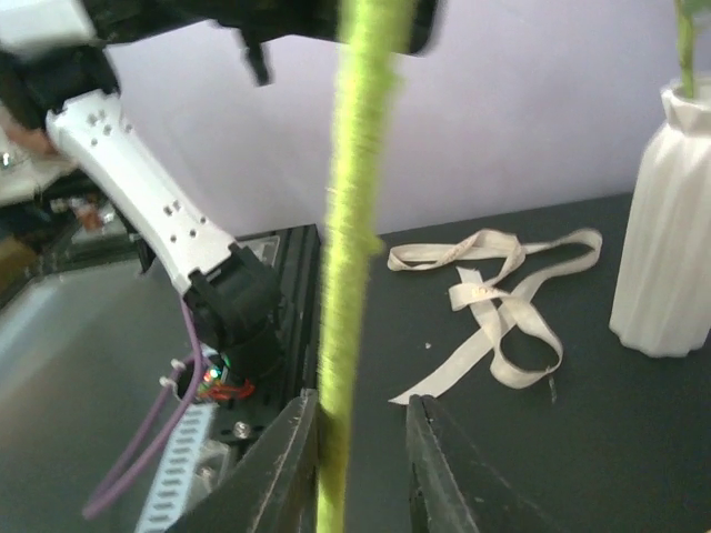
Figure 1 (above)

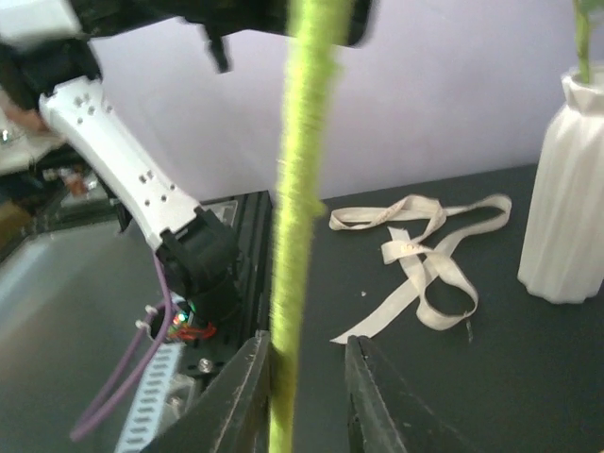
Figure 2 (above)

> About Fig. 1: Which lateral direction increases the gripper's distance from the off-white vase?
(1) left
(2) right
(1)
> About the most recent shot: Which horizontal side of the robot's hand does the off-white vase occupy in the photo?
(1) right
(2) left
(1)
